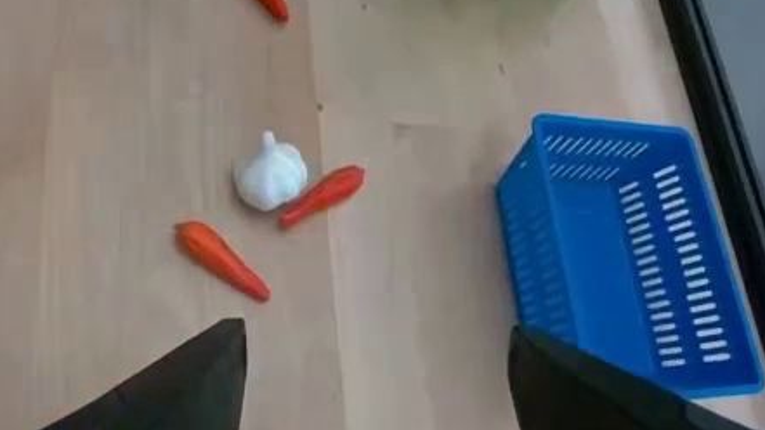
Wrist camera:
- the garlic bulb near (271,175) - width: 3.6 centimeters
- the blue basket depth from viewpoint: 35.4 centimeters
